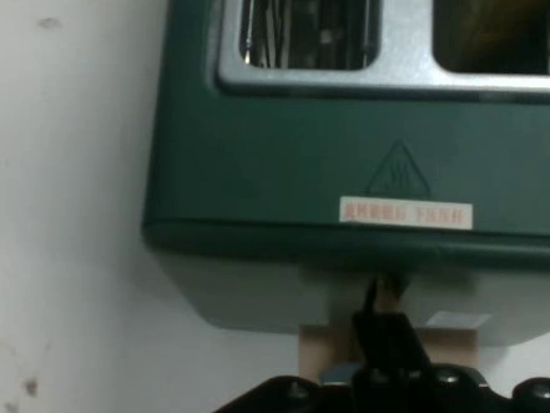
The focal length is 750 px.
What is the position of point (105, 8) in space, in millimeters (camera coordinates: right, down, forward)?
(-84, -99, 377)

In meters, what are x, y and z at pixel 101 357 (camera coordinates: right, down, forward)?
(-0.076, 0.066, 0.330)

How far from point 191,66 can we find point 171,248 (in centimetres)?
4.6

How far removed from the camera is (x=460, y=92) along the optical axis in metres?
0.180

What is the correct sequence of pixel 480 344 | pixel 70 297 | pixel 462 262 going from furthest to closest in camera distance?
1. pixel 70 297
2. pixel 480 344
3. pixel 462 262

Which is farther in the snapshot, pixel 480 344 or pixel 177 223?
pixel 480 344

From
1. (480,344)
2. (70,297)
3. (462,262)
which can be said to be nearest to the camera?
(462,262)

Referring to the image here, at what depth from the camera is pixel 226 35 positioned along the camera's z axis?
0.634 feet

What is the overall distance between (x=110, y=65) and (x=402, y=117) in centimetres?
22.4

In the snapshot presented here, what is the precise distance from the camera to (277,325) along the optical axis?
0.295 metres

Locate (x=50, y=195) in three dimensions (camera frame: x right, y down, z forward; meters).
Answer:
(-0.105, -0.005, 0.352)

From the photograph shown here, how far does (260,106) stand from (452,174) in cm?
4.9

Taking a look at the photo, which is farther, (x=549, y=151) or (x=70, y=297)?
(x=70, y=297)

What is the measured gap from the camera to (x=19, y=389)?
328 mm

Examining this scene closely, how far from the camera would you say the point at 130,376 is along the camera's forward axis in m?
0.327

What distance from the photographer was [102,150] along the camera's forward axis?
14.04 inches

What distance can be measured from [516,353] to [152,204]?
7.89 inches

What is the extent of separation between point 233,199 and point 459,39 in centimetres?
8.5

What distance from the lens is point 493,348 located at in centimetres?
32.2

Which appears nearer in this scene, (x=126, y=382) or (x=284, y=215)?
(x=284, y=215)

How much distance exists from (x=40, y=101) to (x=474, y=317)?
0.237m

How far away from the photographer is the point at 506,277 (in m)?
0.181

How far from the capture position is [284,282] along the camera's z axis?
0.206m
